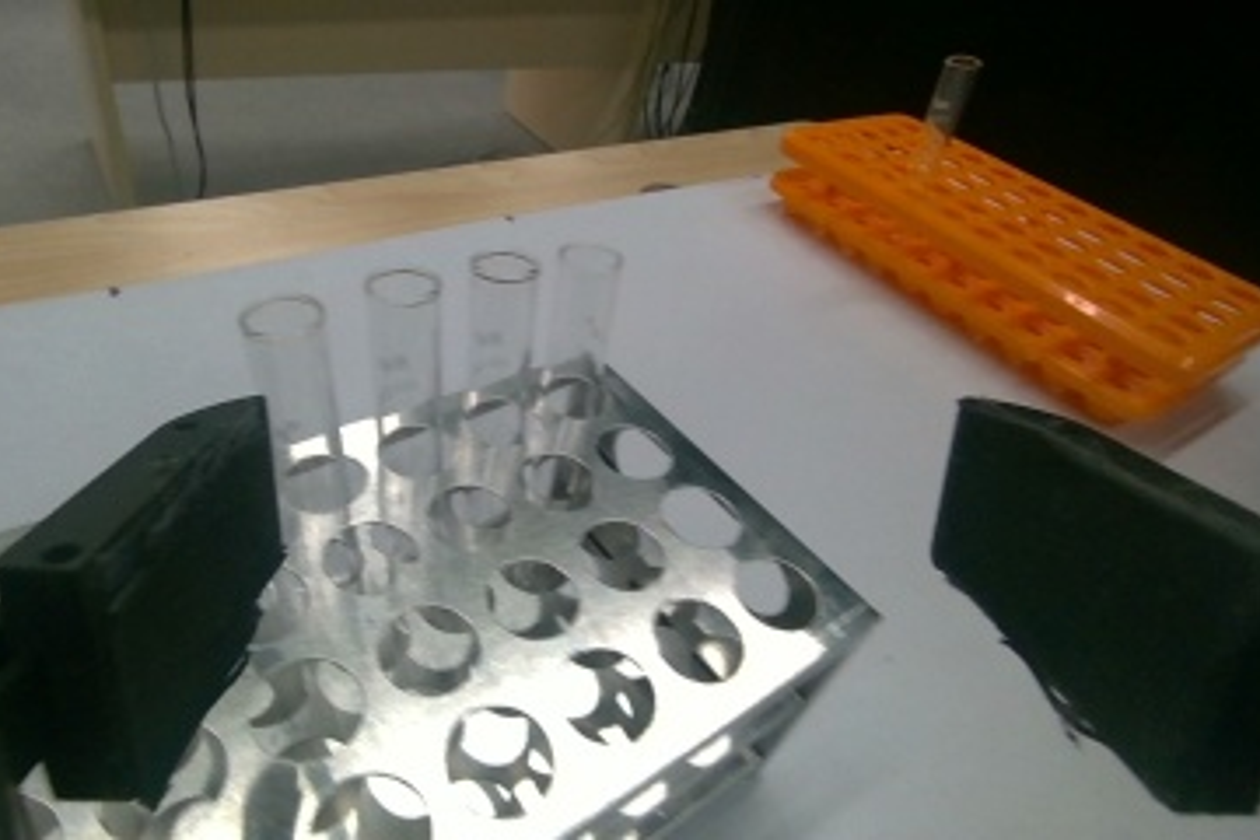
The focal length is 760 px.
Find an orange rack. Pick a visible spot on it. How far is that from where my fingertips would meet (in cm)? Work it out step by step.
Where the fingertips would meet: pixel (597, 463), depth ≈ 11.2 cm
Orange rack: pixel (1104, 309), depth ≈ 33.9 cm
Ahead = object depth − fingertip depth = 33.9 − 11.2 = 22.7 cm
Right of the fingertips ≈ 25.0 cm
Down from the fingertips ≈ -5.5 cm
Distance = √(ahead² + right² + down²) = √(22.7² + 25.0² + (-5.5)²) = 34.2 cm
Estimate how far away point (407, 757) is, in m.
0.123
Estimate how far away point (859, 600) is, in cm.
16.2
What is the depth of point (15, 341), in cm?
28.5
